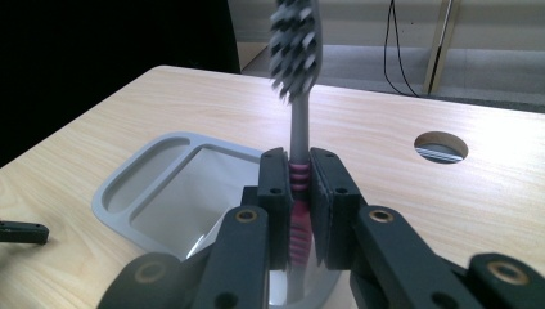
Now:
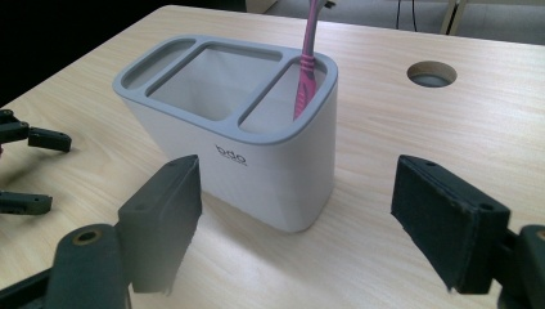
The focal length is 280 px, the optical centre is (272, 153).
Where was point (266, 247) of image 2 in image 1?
out of view
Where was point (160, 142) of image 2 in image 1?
hidden
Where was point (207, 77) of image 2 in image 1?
[202, 176]
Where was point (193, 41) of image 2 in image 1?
[187, 141]
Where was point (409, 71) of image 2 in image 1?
[416, 142]
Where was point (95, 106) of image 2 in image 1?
[79, 183]
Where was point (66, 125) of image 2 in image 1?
[45, 208]
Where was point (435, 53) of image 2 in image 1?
[440, 122]
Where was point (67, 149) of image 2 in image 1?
[43, 242]
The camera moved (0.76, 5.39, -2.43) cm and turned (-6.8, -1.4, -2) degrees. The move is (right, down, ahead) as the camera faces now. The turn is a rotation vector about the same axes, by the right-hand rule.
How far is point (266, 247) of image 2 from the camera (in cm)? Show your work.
In image 1: out of view, so can't triangulate
Depth by eye ≈ 21.7 cm
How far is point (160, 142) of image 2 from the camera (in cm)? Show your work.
In image 1: hidden, so can't triangulate
Depth by eye ≈ 21.6 cm
